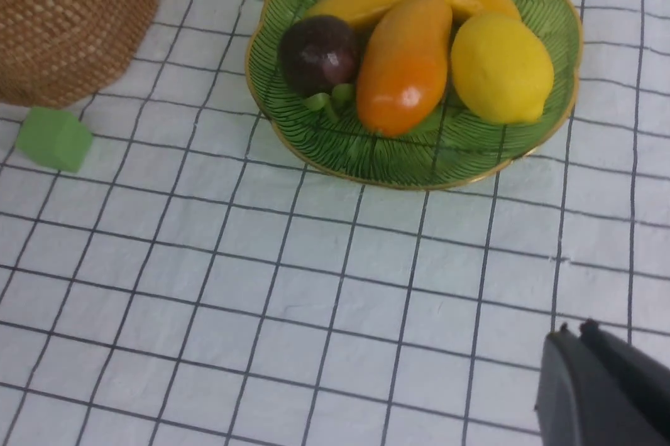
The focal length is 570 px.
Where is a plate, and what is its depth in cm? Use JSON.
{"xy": [457, 149], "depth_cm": 43.5}
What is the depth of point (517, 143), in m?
0.418
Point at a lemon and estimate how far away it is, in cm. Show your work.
Pixel: (498, 54)
Edge pixels: (452, 70), (552, 65)
Apparent span = sqrt((552 - 452)**2 + (70 - 65)**2) = 100 px
True span ~ 6.8 cm
Distance = focal length * true span / apparent span = 570 * 6.8 / 100 = 38.8 cm
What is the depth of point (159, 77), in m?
0.487
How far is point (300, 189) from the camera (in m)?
0.433
